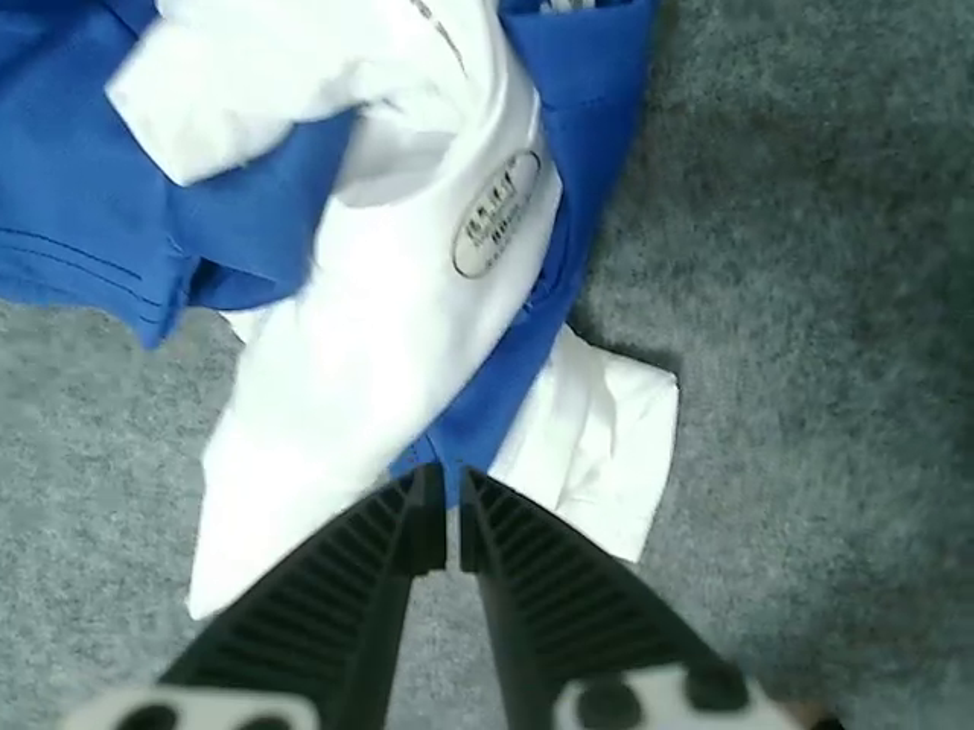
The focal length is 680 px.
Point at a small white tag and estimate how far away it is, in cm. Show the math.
Position in the image: (489, 227)
Opposite edges: (464, 276), (526, 151)
Apparent size = sqrt((526 - 464)**2 + (276 - 151)**2) = 140 px
True size ~ 3.2 cm
Distance = focal length * true size / apparent size = 680 * 3.2 / 140 = 15.5 cm
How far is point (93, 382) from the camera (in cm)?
25.2
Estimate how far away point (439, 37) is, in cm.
14.9
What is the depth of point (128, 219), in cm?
20.6
